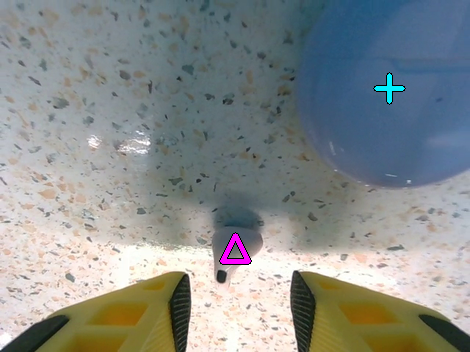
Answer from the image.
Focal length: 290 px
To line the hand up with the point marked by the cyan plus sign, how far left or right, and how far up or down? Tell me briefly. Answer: Move the gripper 3 cm right and 6 cm up.
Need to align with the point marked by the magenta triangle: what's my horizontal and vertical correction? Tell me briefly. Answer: Shift it 0 cm left and 1 cm up.
